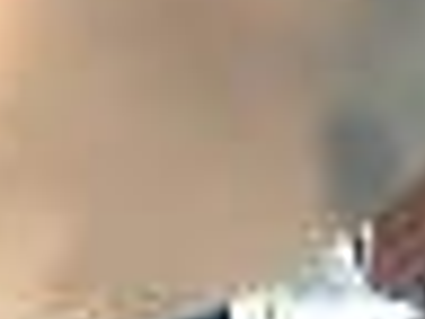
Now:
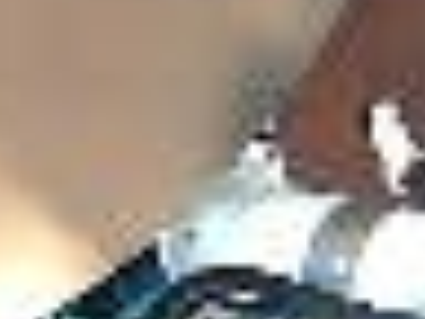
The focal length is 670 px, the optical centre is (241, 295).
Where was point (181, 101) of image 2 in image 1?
[297, 179]
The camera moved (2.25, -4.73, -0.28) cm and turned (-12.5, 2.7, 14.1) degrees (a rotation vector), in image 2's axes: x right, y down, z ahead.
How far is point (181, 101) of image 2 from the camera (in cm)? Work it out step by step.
In image 1: (297, 179)
Lens distortion: too large to triangulate
Depth ≈ 38.9 cm
